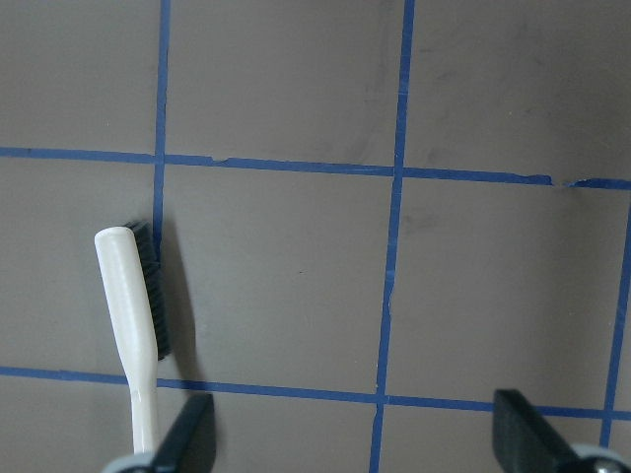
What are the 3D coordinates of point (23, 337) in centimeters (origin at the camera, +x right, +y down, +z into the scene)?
(-31.8, 10.8, 49.4)

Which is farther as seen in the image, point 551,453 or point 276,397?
point 276,397

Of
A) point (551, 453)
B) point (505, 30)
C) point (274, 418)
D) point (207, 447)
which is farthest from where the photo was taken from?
point (274, 418)

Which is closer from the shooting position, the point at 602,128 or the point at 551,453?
the point at 551,453

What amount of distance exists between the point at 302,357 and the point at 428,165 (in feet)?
0.780

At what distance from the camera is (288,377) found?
0.486m

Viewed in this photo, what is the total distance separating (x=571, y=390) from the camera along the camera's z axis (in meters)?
0.475

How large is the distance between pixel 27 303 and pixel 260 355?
0.847 ft

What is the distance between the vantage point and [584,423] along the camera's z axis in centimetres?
47.7

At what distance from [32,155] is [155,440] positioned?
317mm

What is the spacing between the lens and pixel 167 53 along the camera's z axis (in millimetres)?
461

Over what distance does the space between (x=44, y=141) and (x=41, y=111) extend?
0.030m

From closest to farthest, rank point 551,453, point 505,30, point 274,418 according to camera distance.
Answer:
point 551,453
point 505,30
point 274,418

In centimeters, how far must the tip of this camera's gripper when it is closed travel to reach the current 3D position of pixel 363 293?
31.6

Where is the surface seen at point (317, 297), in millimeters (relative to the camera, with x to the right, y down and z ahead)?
(1, 62, 477)

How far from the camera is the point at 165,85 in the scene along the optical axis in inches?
18.25

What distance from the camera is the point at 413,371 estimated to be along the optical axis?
0.480 meters

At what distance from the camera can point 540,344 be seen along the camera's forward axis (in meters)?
0.472

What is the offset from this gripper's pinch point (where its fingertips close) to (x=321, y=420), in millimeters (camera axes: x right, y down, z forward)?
(-7, 137, 328)

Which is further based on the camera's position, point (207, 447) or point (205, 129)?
point (205, 129)

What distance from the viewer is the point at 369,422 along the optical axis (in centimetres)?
48.7

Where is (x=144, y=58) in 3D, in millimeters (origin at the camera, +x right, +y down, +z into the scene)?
(-174, -181, 462)

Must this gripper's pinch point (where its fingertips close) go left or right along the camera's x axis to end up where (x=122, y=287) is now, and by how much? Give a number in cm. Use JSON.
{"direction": "left", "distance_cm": 19.2}

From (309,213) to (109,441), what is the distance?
334 mm

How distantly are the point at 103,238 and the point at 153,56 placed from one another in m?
0.191

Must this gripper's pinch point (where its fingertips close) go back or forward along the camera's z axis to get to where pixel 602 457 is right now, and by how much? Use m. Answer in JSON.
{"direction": "back", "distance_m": 0.057}

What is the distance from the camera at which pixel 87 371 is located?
495 millimetres
